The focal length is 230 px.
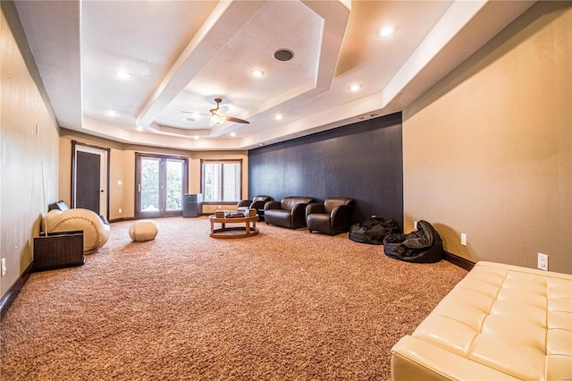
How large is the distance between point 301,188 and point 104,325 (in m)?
5.32

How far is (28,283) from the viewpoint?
2295 mm

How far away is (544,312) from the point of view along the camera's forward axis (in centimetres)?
97

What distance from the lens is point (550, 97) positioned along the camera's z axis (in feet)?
6.13

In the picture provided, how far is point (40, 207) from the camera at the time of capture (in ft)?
10.5

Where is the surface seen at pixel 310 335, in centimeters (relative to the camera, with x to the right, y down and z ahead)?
(16, 93, 149)

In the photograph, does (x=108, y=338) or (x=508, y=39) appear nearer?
(x=108, y=338)

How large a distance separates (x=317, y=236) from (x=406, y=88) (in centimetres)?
296

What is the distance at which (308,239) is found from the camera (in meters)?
4.43

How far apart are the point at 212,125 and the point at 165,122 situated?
4.06 ft

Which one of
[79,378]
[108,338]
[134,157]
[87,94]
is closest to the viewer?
[79,378]

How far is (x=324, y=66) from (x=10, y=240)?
3744 millimetres

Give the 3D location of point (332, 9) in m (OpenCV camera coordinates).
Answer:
(0.41, -1.60, 2.06)

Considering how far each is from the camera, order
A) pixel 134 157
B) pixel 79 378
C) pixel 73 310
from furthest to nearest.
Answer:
1. pixel 134 157
2. pixel 73 310
3. pixel 79 378

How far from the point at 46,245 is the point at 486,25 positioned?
16.9ft

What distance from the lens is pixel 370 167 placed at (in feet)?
16.2

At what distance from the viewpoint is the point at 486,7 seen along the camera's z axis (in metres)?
1.94

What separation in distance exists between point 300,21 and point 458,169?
2541mm

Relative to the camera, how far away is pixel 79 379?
1.16 m

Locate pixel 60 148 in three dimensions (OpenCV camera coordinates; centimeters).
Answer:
(-519, -96, 536)

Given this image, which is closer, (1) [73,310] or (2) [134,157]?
(1) [73,310]

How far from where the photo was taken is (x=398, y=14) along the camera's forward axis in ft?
7.81

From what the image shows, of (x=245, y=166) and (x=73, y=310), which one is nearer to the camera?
(x=73, y=310)
